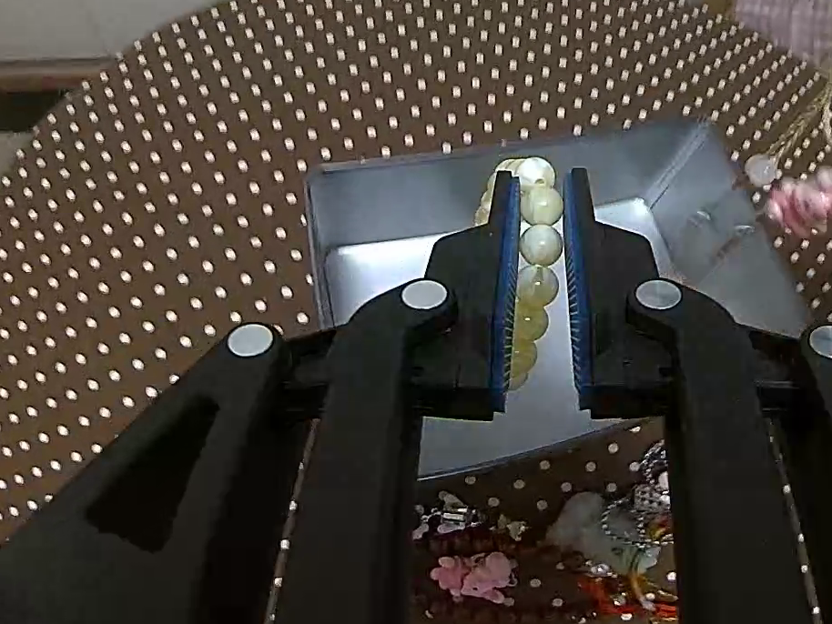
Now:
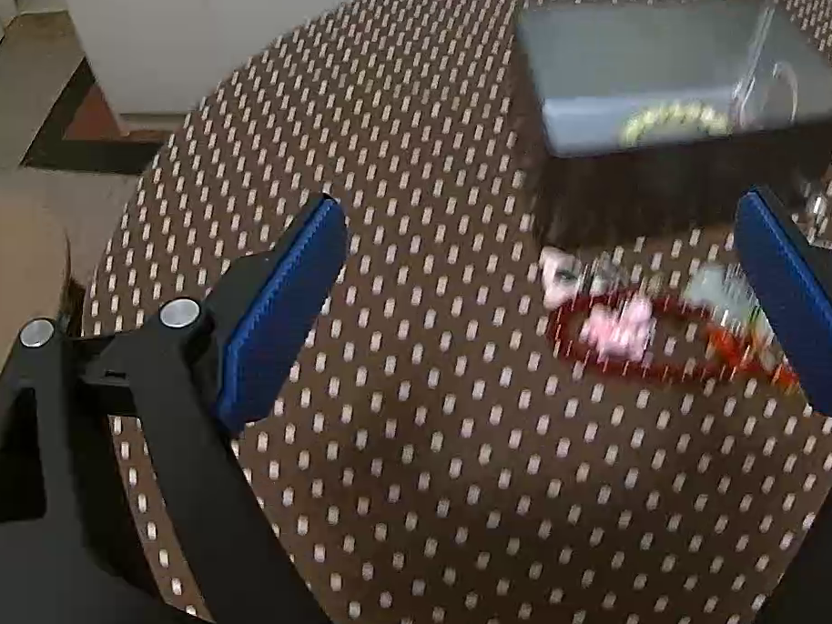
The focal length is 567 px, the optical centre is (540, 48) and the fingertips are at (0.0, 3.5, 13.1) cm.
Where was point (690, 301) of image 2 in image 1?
[557, 547]
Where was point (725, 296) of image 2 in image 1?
[598, 537]
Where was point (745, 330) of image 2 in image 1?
[621, 577]
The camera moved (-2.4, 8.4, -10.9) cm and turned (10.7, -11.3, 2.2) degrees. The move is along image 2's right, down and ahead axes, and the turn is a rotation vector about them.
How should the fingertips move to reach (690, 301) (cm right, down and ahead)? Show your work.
In image 1: (557, 547)
Lens distortion: too large to triangulate
Depth by eye ~ 20.6 cm
Right of the camera ~ 6.1 cm
Down from the camera ~ 10.2 cm
From the fingertips = (right, down, depth) - fingertips = (6.1, 10.2, 20.6) - (0.0, 3.5, 13.1) = (6.1, 6.7, 7.5) cm
Between the fingers? no
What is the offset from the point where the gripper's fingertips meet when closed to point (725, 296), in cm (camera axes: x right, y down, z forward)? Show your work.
In image 1: (598, 537)
Lens distortion: too large to triangulate
Depth by eye ~ 20.6 cm
Right of the camera ~ 7.5 cm
Down from the camera ~ 10.1 cm
From the fingertips = (right, down, depth) - fingertips = (7.5, 10.1, 20.6) - (0.0, 3.5, 13.1) = (7.5, 6.6, 7.5) cm
Between the fingers? no
